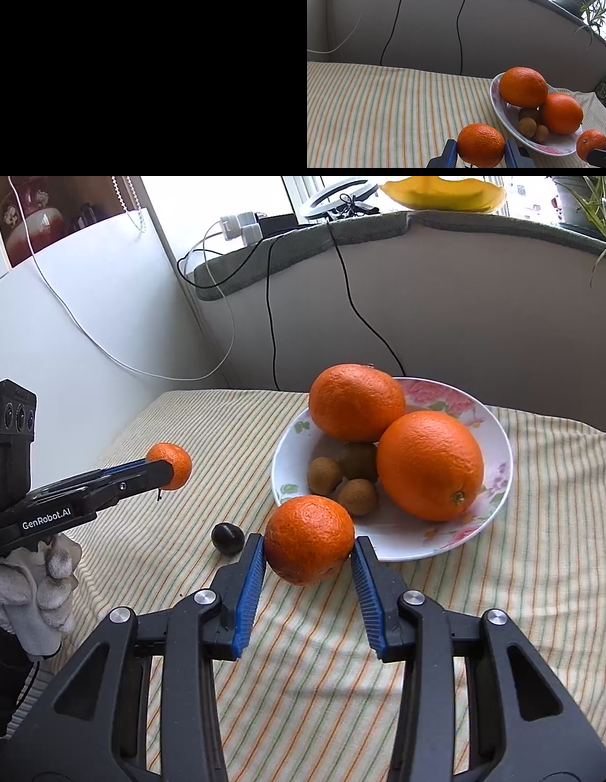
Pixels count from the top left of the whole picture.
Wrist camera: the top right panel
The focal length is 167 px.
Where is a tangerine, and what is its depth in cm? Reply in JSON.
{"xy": [481, 149], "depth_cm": 10.6}
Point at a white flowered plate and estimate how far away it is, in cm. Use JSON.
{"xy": [555, 149], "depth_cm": 20.6}
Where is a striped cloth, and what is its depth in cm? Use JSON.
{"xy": [349, 124], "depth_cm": 15.0}
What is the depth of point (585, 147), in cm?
15.1
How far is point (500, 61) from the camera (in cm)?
50.9
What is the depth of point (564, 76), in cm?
64.1
